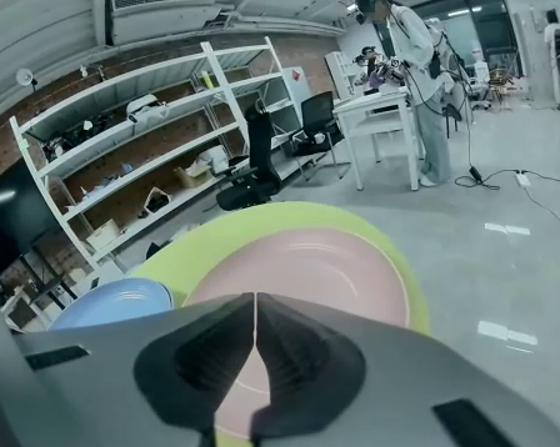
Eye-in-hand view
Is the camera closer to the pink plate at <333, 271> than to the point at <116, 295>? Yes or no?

yes

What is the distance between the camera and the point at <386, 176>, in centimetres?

It's roughly 176.4 centimetres from the lens.

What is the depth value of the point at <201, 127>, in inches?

Somewhere near 84.6 inches.

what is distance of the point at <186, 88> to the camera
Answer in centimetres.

188.4 centimetres from the camera.

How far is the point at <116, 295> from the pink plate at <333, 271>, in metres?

0.389 metres

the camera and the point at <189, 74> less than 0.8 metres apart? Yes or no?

no

